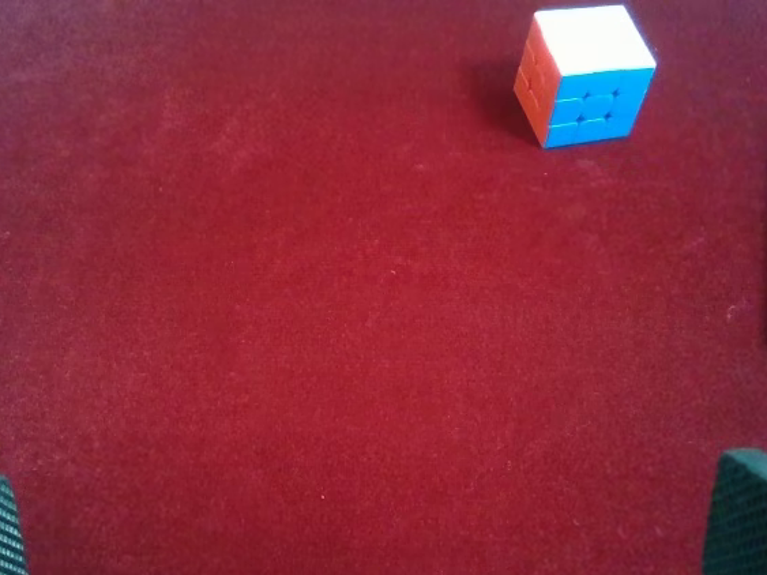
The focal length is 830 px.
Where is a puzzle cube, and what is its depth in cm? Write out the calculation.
Position in the image: (586, 71)
Edge pixels: (517, 80), (653, 72)
Apparent size = √((653 - 517)² + (80 - 72)²) = 136 px
True size ≈ 8.1 cm
Distance from the camera = focal length · true size / apparent size = 830 · 8.1 / 136 = 49.4 cm
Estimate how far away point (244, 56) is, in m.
0.544
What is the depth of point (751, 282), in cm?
45.6
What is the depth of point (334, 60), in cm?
54.6
